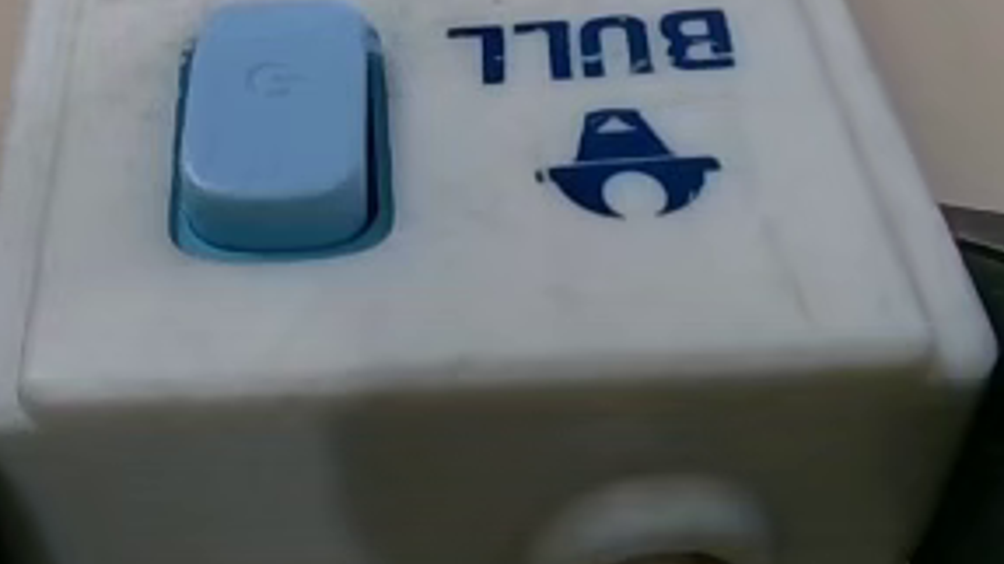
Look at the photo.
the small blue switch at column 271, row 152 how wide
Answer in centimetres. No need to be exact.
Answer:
roughly 1 centimetre
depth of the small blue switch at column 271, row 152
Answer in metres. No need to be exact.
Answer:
roughly 0.08 metres
